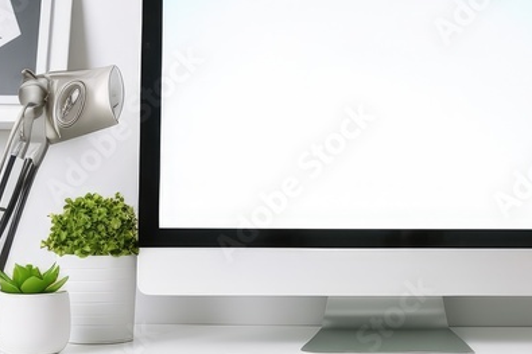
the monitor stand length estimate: 0.20 m
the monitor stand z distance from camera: 1.54 m
